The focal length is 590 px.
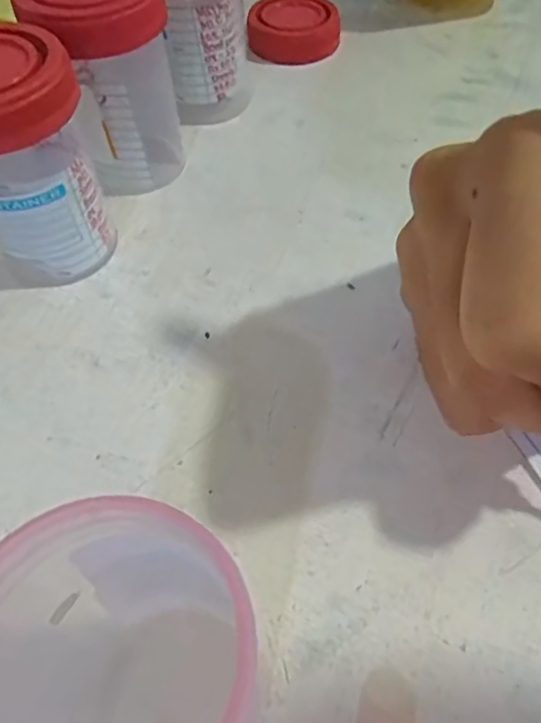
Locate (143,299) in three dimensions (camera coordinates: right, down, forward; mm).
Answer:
(-40, -20, 190)

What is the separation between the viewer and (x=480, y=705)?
0.127 m

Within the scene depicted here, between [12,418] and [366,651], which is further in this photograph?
[12,418]

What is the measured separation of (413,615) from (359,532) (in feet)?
0.070

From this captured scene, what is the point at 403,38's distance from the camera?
26.9 centimetres

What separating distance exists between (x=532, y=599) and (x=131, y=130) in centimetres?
18.0

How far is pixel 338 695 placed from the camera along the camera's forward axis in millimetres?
130

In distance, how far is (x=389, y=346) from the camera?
174mm

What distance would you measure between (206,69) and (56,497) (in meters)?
0.160

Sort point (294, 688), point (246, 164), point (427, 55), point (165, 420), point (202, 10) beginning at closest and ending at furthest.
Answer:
point (294, 688)
point (165, 420)
point (202, 10)
point (246, 164)
point (427, 55)

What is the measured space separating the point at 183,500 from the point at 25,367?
64 millimetres

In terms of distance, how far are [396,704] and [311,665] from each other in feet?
0.062

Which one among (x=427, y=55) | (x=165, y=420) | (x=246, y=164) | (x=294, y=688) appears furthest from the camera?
(x=427, y=55)

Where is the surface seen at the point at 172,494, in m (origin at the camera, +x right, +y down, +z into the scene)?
(-0.024, 0.033, 0.156)

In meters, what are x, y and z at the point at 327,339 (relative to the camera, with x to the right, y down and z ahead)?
(0.017, -0.007, 0.177)

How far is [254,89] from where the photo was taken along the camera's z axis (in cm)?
24.8

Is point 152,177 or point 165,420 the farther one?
point 152,177

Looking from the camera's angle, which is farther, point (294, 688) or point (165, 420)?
point (165, 420)

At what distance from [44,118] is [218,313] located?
72 millimetres

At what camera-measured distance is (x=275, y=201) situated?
0.213 metres

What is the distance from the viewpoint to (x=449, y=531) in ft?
0.477

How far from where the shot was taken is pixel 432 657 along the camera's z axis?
0.132 meters

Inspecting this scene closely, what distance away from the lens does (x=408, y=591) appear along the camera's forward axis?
0.139 meters
